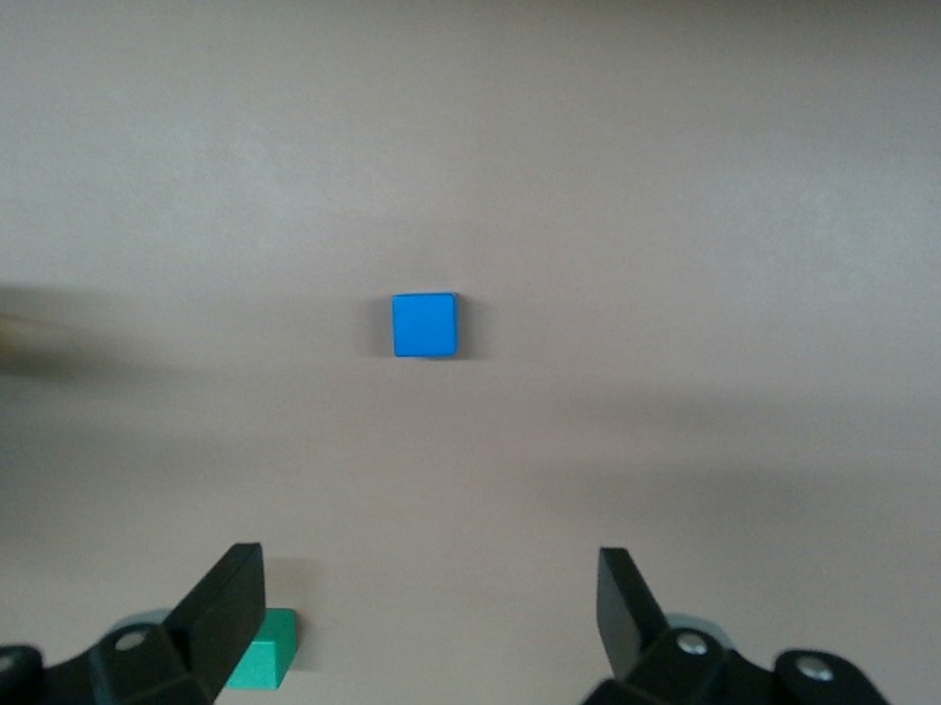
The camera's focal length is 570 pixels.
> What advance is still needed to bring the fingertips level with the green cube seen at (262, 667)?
Still 12.4in.
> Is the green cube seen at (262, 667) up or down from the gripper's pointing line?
In the gripper's own frame, the vertical direction toward the green cube seen at (262, 667) is down.
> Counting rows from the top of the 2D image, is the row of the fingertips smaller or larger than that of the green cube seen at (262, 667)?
The row number is smaller for the fingertips.
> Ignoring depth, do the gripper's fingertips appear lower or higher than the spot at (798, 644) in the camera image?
In the camera image, the gripper's fingertips appear higher than the spot at (798, 644).
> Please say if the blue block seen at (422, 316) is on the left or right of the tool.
Left.
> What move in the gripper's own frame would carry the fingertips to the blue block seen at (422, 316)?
You'd move 1.1in to the left, 2.2in up and 11.8in forward.
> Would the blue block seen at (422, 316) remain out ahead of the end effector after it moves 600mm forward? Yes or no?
no
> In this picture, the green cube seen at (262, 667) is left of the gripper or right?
Should be left.
